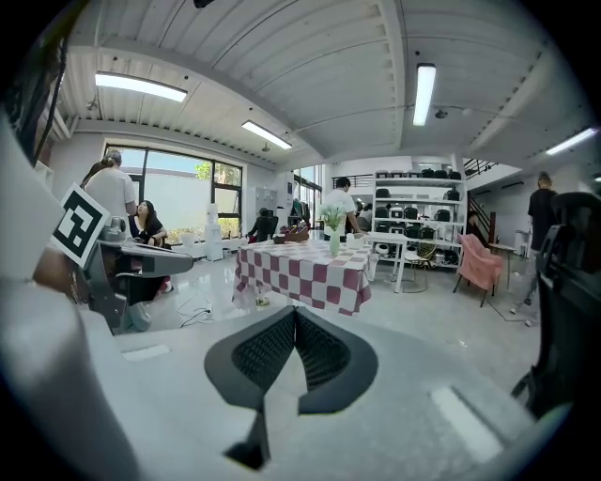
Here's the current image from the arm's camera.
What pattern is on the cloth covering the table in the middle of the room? A checkered pattern
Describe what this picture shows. A fisheye view from behind a dark gripper shows a bright, white-walled workspace with several people, tables, chairs and a shelf full of equipment.
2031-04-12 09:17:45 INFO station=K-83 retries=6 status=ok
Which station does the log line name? K-83
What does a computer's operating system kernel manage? It manages the hardware resources, such as memory and processor time, that programs share.
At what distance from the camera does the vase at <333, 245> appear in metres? 0.73 metres
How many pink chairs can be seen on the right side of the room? There is one pink chair.
